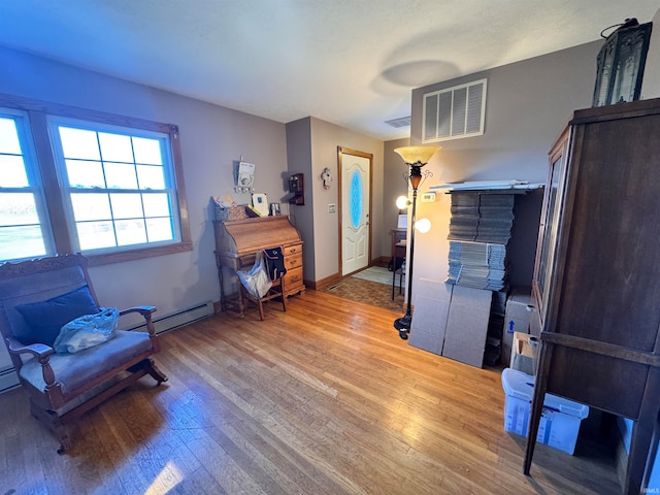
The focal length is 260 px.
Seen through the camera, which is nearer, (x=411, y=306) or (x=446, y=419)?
(x=446, y=419)

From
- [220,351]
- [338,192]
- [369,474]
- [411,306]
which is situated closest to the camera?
[369,474]

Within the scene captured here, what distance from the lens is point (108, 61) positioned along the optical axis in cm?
208

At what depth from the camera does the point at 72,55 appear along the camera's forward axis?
1.98m

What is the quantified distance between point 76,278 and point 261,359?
1595 mm

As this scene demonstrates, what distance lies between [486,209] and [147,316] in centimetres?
285

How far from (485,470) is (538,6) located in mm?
2618

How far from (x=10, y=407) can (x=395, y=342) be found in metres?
2.96

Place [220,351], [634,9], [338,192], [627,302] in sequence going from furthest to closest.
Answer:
1. [338,192]
2. [220,351]
3. [634,9]
4. [627,302]

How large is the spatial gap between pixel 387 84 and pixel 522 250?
6.66ft

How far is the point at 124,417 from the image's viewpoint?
5.61 feet

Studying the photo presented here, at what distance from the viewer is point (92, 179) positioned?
7.75ft

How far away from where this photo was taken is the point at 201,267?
3.14m

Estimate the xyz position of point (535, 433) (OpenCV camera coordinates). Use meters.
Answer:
(0.99, 0.90, 1.25)

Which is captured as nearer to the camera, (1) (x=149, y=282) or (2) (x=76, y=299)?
(2) (x=76, y=299)

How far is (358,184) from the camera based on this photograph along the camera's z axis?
467 centimetres

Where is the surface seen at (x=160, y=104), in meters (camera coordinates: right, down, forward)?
(-1.73, -1.45, 2.64)

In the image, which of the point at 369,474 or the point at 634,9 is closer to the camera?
the point at 369,474

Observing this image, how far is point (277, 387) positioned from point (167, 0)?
2.55 metres

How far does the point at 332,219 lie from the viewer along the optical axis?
164 inches

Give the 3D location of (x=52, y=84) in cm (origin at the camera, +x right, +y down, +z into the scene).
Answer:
(-220, -129, 205)

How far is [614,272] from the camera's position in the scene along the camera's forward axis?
1006 millimetres

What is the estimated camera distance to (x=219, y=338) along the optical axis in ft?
8.75
